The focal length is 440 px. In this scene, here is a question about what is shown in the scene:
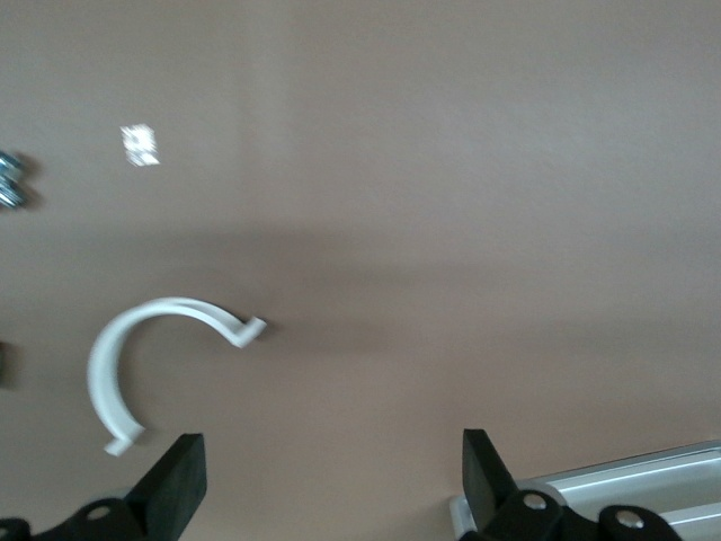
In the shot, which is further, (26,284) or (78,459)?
(78,459)

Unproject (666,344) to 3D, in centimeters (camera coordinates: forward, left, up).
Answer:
(41.7, -29.2, -6.6)

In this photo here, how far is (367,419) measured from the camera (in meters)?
0.438

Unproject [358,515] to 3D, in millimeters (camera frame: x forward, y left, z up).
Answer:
(460, 6, -255)

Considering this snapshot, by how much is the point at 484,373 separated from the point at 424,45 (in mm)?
304

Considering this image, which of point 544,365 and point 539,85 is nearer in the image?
point 539,85

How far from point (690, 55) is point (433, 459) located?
43.4 cm

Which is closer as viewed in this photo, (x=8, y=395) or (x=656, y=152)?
(x=656, y=152)

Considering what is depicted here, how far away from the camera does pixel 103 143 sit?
38.8 centimetres

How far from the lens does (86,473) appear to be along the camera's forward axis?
45.5 cm

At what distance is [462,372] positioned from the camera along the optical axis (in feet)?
1.399

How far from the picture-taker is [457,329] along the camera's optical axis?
418 mm

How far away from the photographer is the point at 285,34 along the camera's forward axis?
368 mm

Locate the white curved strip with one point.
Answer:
[105, 364]

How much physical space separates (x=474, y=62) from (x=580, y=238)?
0.601 ft

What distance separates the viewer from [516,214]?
39.5 cm

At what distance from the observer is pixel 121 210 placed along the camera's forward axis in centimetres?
39.9

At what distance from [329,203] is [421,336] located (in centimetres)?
15.3
